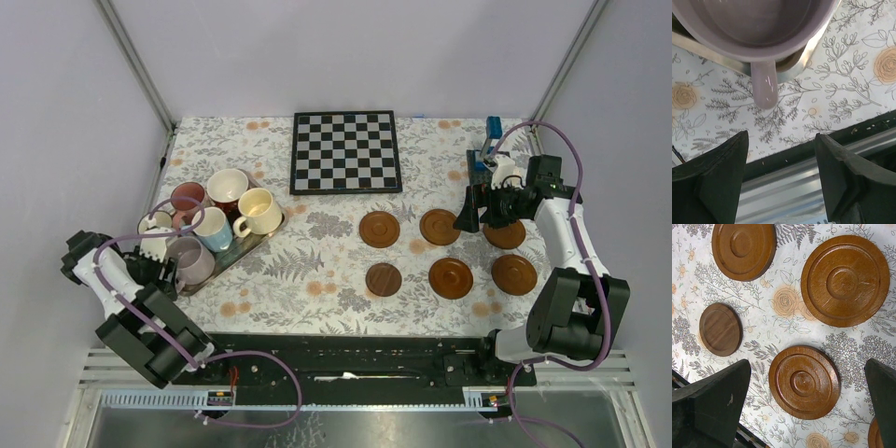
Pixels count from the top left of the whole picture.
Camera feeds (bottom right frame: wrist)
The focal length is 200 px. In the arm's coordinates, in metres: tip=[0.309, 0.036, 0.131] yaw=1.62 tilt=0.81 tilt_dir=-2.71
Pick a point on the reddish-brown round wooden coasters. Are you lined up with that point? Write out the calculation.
Reddish-brown round wooden coasters: pixel (844, 280)
Spot straight below the gripper: (844, 339)
Error right in the picture ≈ 0.002 m
Error up in the picture ≈ 0.075 m
Picture right, in the arm's axes = (cos(yaw), sin(yaw)) = (cos(1.62), sin(1.62)) = (-0.049, 0.999)
Picture up, in the arm's axes = (-sin(yaw), cos(yaw)) = (-0.999, -0.049)
Move = error right * picture right + error up * picture up = 0.002 * (-0.049, 0.999) + 0.075 * (-0.999, -0.049) = (-0.075, -0.002) m
Target = tip + move = (0.309, 0.036) + (-0.075, -0.002) = (0.234, 0.034) m
Distance to move = sqrt((-0.075)^2 + (-0.002)^2) = 0.075 m
Lined up (within 0.02 m)? 0.075 >= 0.02, so no
